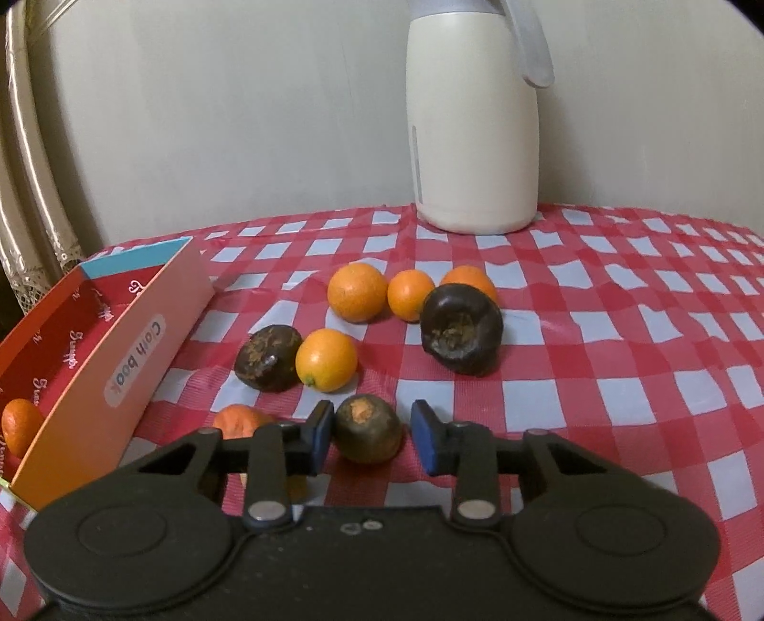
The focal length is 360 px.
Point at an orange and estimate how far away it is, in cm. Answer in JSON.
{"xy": [356, 292], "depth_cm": 21.7}
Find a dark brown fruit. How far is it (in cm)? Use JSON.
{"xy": [462, 324], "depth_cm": 17.6}
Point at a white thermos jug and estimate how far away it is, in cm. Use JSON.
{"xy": [478, 61], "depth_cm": 21.6}
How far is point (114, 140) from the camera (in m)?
0.423
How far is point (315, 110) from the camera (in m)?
0.383
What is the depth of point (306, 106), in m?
0.381
